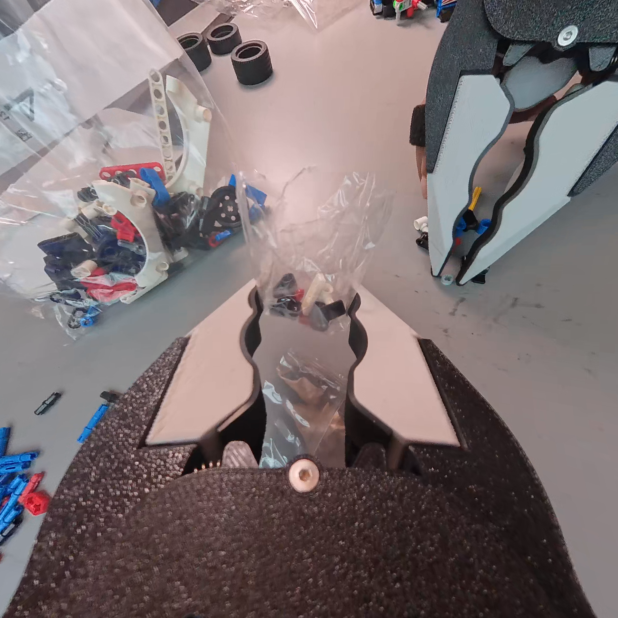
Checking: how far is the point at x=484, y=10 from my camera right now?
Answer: Roughly 107 millimetres.
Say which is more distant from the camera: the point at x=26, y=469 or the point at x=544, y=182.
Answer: The point at x=26, y=469 is further away.
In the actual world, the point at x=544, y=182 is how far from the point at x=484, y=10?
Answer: Looks like 76 millimetres.
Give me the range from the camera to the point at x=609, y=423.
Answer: Close to 134 millimetres.
